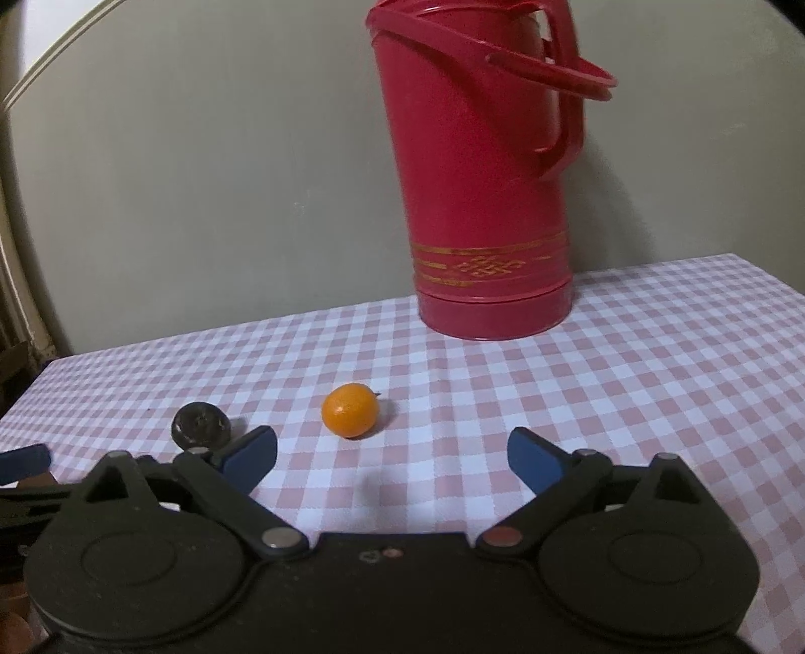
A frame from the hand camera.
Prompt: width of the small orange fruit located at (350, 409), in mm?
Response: 35 mm

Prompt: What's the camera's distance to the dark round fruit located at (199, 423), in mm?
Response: 220 mm

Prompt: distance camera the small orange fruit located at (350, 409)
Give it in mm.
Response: 214 mm

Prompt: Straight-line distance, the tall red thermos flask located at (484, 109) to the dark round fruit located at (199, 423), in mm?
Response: 281 mm

